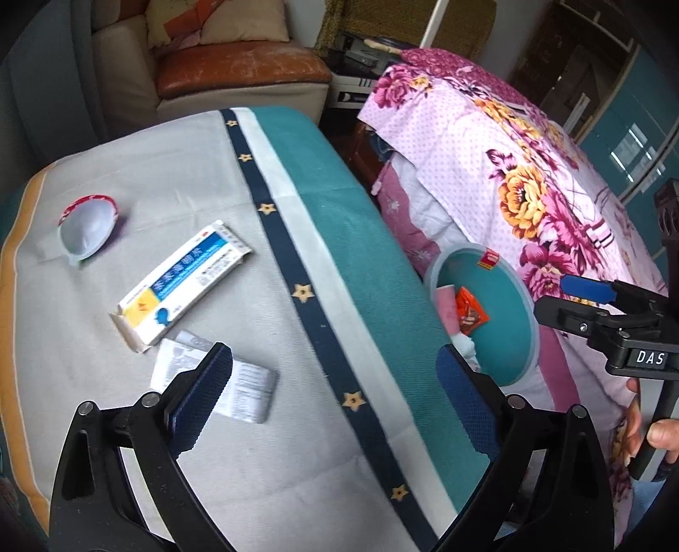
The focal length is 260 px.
Tell me the distance between the camera and pixel 261,188. Roughly is fine.
Answer: 25 cm or so.
How far off is pixel 192,263 from whoever took this picture? Roughly is fine.
Answer: I'd estimate 18 cm.
Give an estimate of the distance between pixel 275,449 and pixel 405,180. Roughly is fine.
Answer: Roughly 59 cm in a straight line.
